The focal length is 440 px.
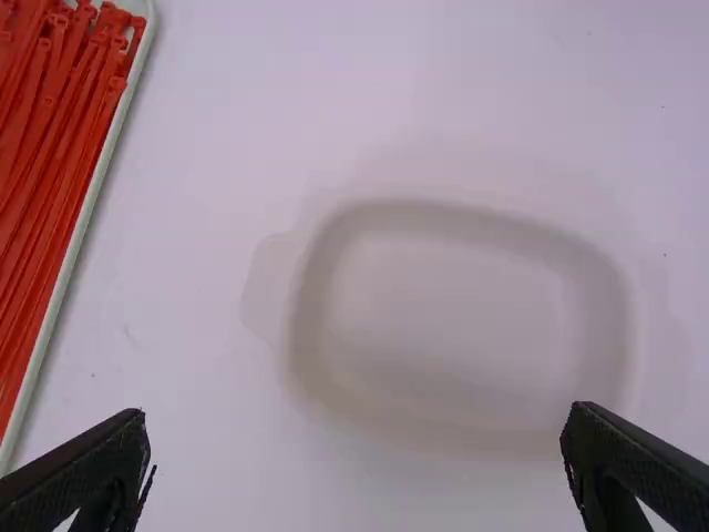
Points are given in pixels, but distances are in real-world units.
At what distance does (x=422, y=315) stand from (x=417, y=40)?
0.201 metres

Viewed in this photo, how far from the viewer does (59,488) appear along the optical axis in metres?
0.067

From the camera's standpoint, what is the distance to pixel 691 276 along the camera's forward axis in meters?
0.275

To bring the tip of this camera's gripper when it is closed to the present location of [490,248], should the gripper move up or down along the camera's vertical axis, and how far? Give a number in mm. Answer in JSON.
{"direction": "up", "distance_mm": 49}

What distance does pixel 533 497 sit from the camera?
0.252 m

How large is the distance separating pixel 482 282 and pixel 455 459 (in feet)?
0.356

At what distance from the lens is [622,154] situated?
29.3 centimetres

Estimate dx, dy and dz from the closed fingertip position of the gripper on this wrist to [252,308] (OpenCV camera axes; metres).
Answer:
(-0.058, -0.014, 0.145)

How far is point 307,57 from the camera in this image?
0.316 metres

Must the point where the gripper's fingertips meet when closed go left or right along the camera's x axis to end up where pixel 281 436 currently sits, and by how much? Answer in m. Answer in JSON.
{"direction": "left", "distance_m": 0.046}

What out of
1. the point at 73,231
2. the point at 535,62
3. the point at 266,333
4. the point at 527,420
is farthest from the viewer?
the point at 535,62

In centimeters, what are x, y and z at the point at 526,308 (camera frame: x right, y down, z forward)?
(10.7, 2.3, 27.1)

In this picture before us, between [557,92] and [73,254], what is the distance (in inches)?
13.74

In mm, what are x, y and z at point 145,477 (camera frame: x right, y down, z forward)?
(-128, 125, 261)

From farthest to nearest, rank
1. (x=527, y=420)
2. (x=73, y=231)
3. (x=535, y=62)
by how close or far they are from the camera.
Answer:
(x=535, y=62), (x=73, y=231), (x=527, y=420)

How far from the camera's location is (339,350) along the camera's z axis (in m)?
0.271

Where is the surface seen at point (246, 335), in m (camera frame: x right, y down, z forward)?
(-0.070, 0.041, 0.277)

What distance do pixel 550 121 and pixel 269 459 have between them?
0.289m

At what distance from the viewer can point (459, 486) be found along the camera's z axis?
25.4 centimetres

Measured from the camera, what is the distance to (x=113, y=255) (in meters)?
0.291

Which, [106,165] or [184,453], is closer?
[184,453]

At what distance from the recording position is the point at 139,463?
3.60 inches

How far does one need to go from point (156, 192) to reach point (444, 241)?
0.199 metres

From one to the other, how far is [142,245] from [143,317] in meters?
0.049

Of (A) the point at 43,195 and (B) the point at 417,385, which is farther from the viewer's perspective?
(A) the point at 43,195

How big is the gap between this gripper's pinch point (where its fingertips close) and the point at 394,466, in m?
0.183
